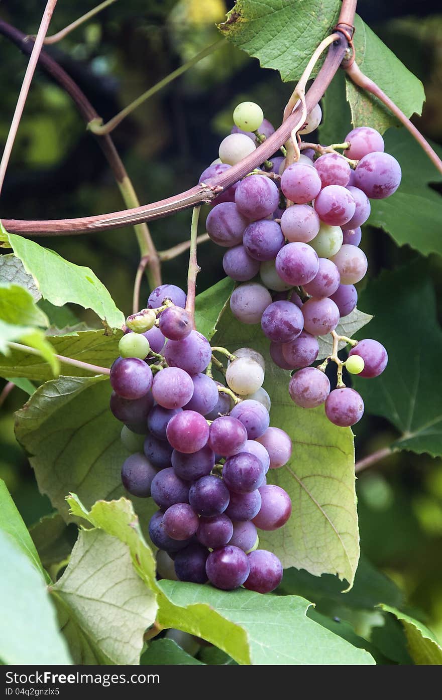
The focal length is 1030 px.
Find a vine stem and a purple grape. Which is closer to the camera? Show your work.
Vine stem: at (147, 94), depth ~ 56.7 cm
Purple grape: at (189, 354), depth ~ 43.3 cm
Comparison: 43.3 < 56.7
Closer: purple grape
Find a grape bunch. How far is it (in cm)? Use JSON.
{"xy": [300, 251], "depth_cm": 43.9}
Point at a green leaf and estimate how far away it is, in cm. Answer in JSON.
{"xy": [306, 471], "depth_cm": 50.0}
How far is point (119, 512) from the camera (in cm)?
39.9
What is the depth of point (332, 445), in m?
0.492
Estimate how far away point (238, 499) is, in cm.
43.2
